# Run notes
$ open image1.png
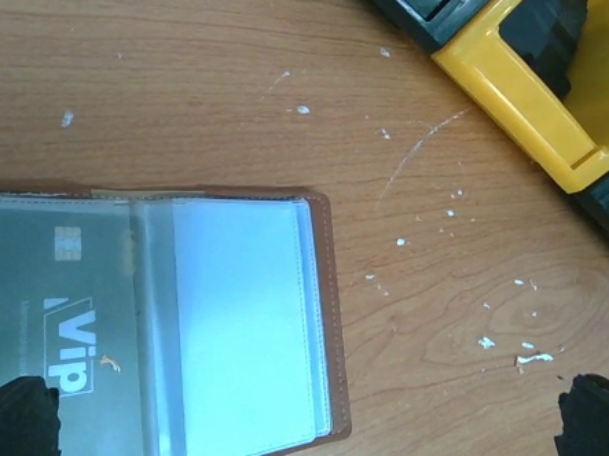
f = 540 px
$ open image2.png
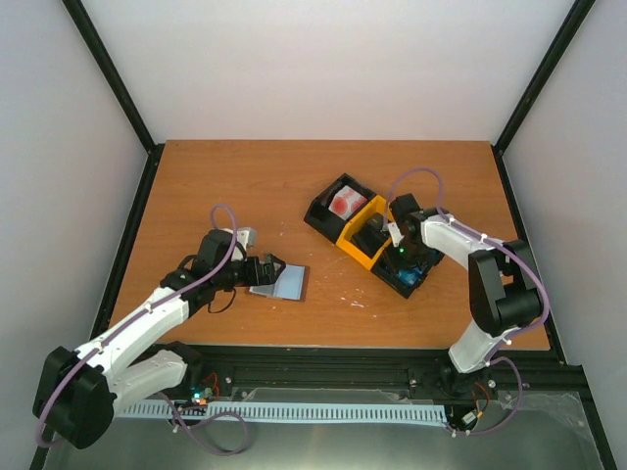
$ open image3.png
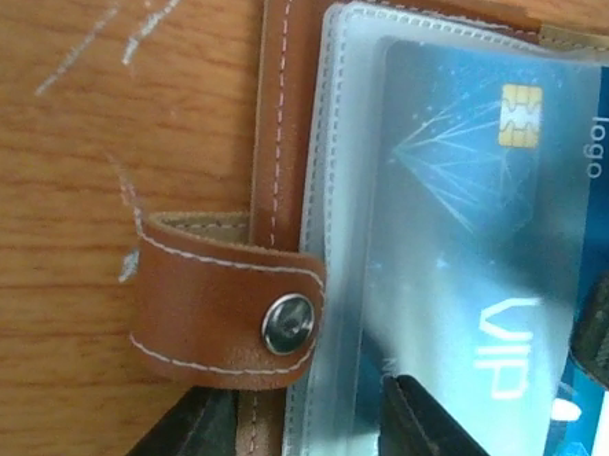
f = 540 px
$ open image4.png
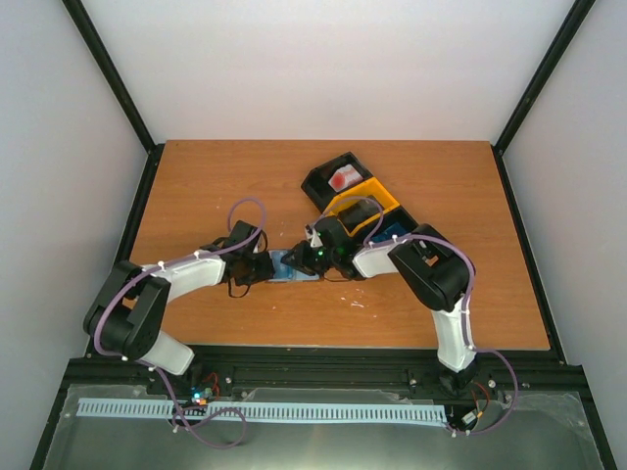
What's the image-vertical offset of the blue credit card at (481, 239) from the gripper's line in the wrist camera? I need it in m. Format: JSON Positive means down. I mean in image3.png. {"down_m": -0.027}
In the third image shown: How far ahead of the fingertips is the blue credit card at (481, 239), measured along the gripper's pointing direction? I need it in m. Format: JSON {"answer_m": 0.015}
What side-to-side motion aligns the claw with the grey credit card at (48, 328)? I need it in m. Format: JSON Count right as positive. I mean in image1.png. {"right_m": -0.078}
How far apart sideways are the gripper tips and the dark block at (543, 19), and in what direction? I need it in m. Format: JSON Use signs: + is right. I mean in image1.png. {"right_m": 0.154}
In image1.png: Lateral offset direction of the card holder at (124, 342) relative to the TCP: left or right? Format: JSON {"answer": "left"}
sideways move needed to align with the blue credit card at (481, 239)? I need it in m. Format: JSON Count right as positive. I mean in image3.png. {"right_m": 0.032}
